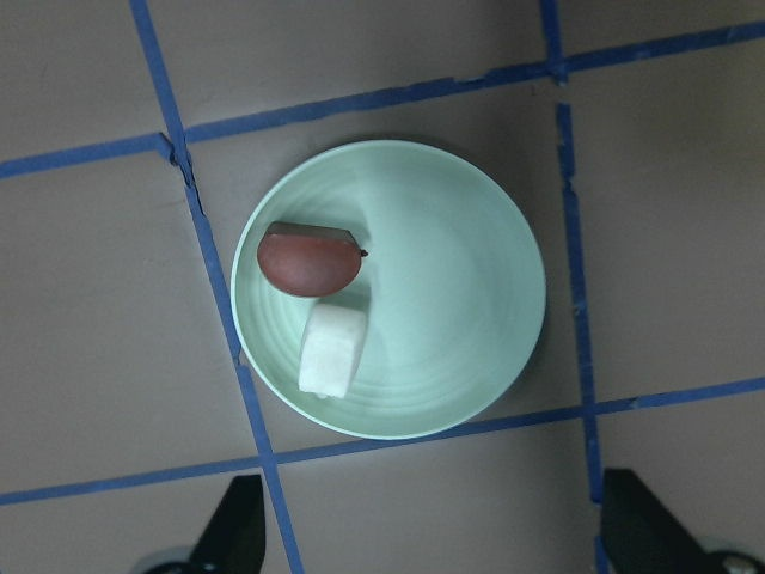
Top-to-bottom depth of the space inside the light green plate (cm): 2.7
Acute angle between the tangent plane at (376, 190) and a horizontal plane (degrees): 5
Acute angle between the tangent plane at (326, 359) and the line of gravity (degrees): 87
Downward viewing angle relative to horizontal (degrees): 71
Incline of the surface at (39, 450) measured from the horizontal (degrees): 0
